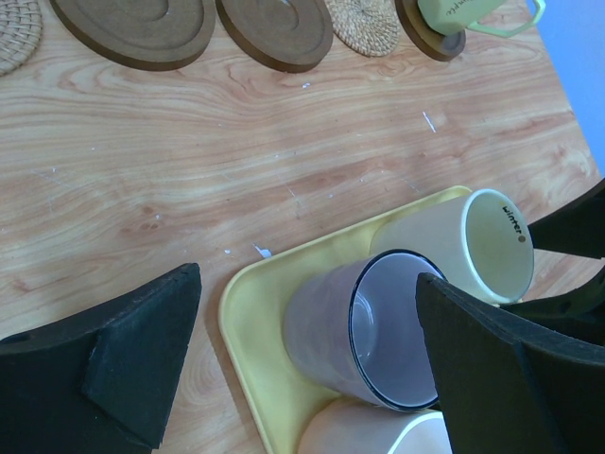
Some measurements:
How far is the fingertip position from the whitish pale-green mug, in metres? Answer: Roughly 0.393 metres
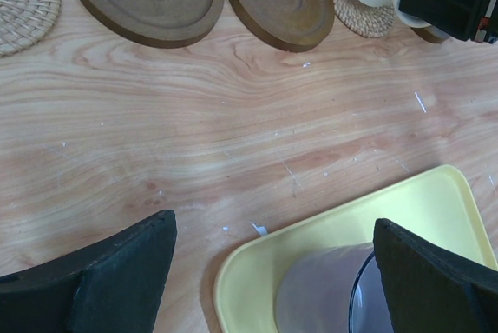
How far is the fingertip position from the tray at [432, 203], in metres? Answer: Roughly 0.262 metres
